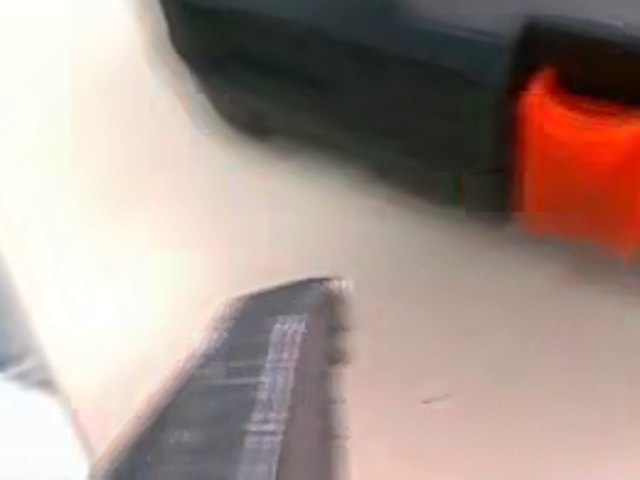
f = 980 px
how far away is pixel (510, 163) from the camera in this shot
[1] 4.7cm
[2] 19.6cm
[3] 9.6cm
[2]

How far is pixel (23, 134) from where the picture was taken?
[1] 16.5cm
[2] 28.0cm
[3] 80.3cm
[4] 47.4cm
[2]

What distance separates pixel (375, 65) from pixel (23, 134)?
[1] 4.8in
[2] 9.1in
[1]

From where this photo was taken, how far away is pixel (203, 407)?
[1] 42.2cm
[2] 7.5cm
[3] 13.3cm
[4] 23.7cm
[2]

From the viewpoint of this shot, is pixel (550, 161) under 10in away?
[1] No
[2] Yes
[2]

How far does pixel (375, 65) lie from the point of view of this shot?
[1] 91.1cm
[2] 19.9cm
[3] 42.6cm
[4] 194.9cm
[2]

